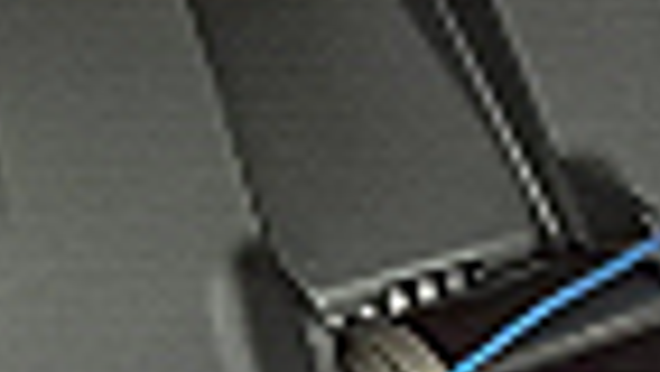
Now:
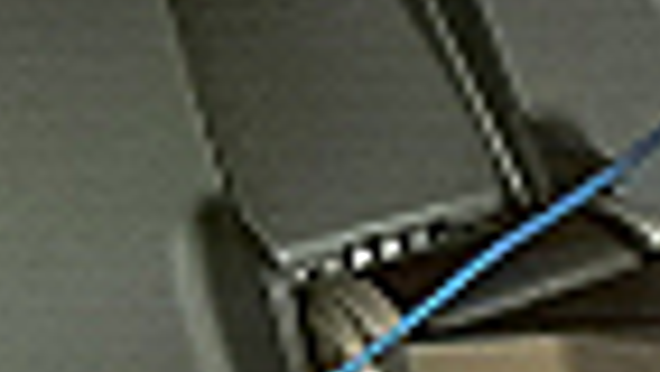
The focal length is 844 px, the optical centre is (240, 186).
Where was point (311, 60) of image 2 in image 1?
[343, 101]
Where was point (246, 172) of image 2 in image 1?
[282, 217]
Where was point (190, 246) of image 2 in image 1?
[228, 292]
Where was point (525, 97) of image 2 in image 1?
[553, 131]
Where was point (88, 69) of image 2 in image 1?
[126, 116]
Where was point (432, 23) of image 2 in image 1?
[459, 59]
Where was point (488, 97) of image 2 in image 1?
[520, 136]
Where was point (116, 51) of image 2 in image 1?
[153, 97]
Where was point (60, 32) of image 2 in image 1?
[98, 80]
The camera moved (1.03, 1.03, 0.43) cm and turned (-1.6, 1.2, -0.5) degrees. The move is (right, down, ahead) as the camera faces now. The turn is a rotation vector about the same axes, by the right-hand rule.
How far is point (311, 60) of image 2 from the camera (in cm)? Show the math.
In image 1: (343, 101)
Lens distortion: small
Corrected for the turn = (343, 101) rotated by (1.6, -1.2, 0.5) degrees = (326, 78)
Parallax in y = 78 - 60 = 18 px
Pixels from centre = 78 - 186 = -108 px
Depth = (focal length * move down - pixels from centre * move ahead) / parallax = (844 * 1.03 - (-108) * 0.43) / 18 = (869.32 - (-46.44)) / 18 = 915.76 / 18 = 50.9 cm
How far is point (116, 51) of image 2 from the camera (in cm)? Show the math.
In image 1: (153, 97)
Lens distortion: small
Corrected for the turn = (153, 97) rotated by (1.6, -1.2, 0.5) degrees = (136, 72)
Parallax in y = 72 - 51 = 21 px
Pixels from centre = 72 - 186 = -114 px
Depth = (focal length * move down - pixels from centre * move ahead) / parallax = (844 * 1.03 - (-114) * 0.43) / 21 = (869.32 - (-49.02)) / 21 = 918.34 / 21 = 43.7 cm
